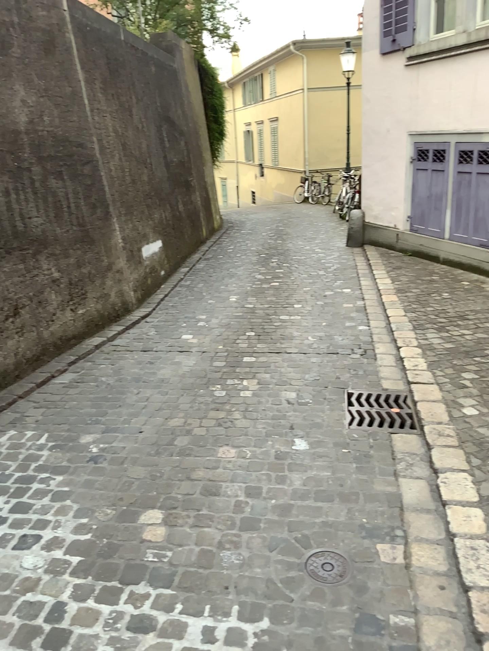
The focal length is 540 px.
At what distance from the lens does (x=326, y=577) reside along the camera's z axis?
1.91 m

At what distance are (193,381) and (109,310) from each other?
1.60m

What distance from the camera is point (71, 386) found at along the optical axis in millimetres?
3607

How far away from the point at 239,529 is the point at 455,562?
0.81 metres

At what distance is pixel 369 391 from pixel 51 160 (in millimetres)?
2918

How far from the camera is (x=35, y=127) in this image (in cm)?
399

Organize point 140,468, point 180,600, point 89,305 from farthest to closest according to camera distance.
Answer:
point 89,305 → point 140,468 → point 180,600

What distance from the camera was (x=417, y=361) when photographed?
3.73m

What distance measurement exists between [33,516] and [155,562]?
637 millimetres

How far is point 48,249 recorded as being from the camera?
4.06m

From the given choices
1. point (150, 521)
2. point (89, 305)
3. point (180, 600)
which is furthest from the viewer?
point (89, 305)

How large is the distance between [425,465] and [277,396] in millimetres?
1053

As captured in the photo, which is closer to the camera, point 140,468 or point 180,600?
point 180,600

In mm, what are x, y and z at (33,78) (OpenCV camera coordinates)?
(-1570, -1812, 4004)

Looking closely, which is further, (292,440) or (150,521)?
(292,440)

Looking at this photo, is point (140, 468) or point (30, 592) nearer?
point (30, 592)

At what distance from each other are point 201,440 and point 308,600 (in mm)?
1182

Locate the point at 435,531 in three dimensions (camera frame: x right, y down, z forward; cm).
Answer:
(74, 81, 212)

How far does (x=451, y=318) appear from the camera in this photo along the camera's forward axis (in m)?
4.66

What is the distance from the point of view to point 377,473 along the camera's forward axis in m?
2.51

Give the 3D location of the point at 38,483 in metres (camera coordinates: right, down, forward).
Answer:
(-0.96, 0.74, 2.52)

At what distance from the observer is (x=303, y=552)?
2037 millimetres

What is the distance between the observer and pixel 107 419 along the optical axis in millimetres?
3123
